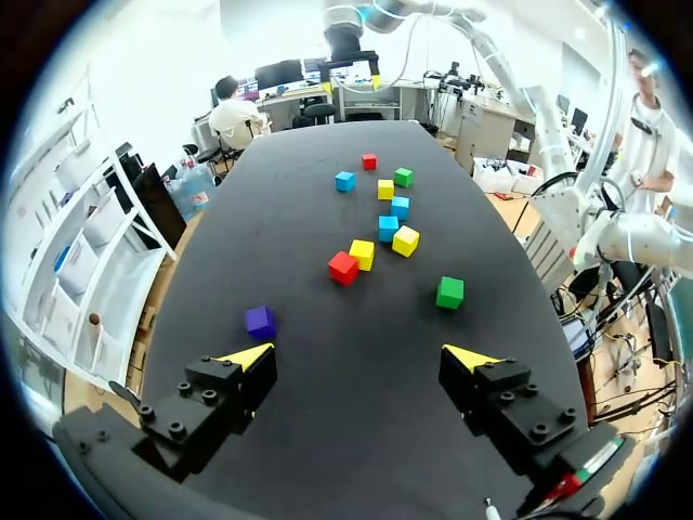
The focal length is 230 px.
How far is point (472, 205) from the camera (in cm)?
43.4
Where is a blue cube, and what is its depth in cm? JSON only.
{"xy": [388, 224], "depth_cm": 35.3}
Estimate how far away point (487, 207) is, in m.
0.430
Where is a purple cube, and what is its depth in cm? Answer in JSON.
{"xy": [261, 327], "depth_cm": 25.1}
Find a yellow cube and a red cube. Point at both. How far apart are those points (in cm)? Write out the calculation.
Yellow cube: pixel (362, 249), depth ≈ 32.2 cm
Red cube: pixel (342, 265), depth ≈ 30.5 cm
Gap in the image plane ≈ 3.5 cm
Depth gap = 32.2 − 30.5 = 1.7 cm
Total distance = √(gap in the image plane² + depth gap²) = √(3.5² + 1.7²) = 3.9 cm
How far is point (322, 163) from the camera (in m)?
0.565
